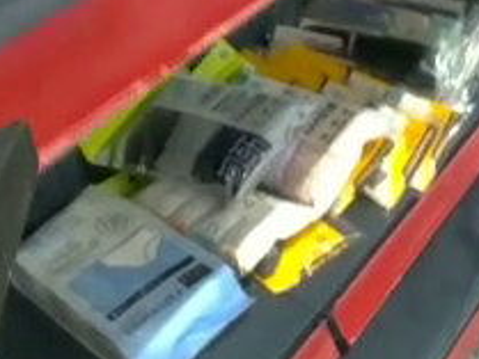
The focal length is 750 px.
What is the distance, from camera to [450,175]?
787 millimetres

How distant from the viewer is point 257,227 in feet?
2.27

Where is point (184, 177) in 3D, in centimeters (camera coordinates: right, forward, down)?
(-5.0, 72.8, -0.1)

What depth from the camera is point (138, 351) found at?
60.0 centimetres

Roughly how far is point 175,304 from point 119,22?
0.39 m

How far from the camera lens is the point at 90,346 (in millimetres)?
641

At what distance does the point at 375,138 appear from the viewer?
74.9 centimetres

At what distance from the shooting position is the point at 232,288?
652 mm

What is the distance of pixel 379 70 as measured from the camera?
860 millimetres

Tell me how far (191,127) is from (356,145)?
16.3cm

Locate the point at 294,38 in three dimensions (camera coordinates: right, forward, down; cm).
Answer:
(6.8, 90.7, -16.9)

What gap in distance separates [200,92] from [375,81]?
0.652 ft

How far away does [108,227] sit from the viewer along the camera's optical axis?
0.70 meters

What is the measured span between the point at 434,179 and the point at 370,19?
9.62 inches

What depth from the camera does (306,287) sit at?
69.3 centimetres

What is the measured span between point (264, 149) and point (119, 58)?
434 mm

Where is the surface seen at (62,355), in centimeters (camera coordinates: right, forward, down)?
(-14.7, 64.5, 15.0)

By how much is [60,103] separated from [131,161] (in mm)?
515
